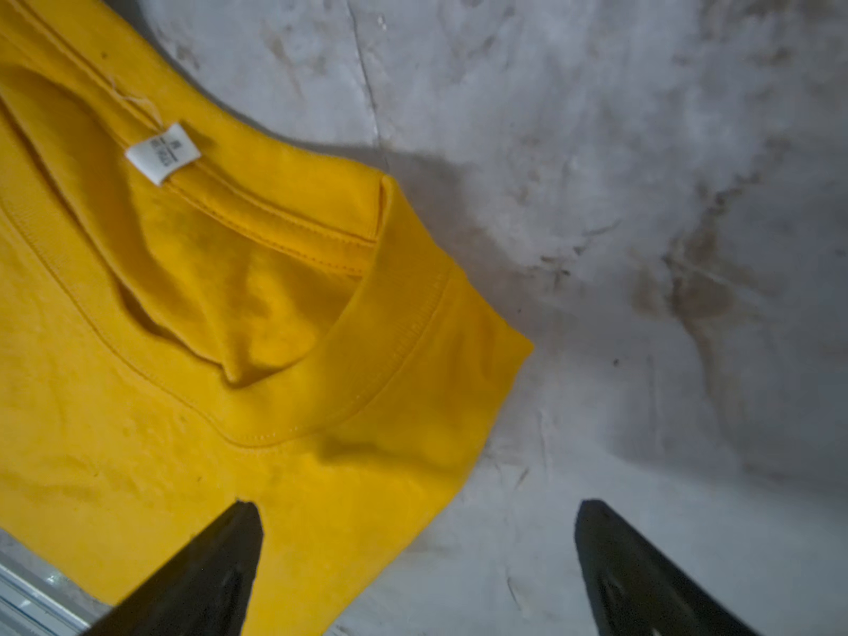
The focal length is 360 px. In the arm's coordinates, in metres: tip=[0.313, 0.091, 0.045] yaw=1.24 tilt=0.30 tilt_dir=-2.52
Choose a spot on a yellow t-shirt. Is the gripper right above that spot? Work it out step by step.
Yellow t-shirt: at (196, 343)
Going straight down, the gripper lands at: (439, 462)
Gap right in the picture ≈ -0.078 m
Gap up in the picture ≈ 0.034 m
Picture right, in the arm's axes = (cos(yaw), sin(yaw)) = (cos(1.24), sin(1.24)) = (0.325, 0.946)
Picture up, in the arm's axes = (-sin(yaw), cos(yaw)) = (-0.946, 0.325)
Move = gap right × picture right + gap up × picture up = -0.078 × (0.325, 0.946) + 0.034 × (-0.946, 0.325) = (-0.058, -0.063) m
Goal = tip + move = (0.313, 0.091) + (-0.058, -0.063) = (0.255, 0.028) m
Distance to move = √((-0.058)² + (-0.063)²) = 0.086 m
Lined up (within 0.02 m)? 0.086 ≥ 0.02, so no
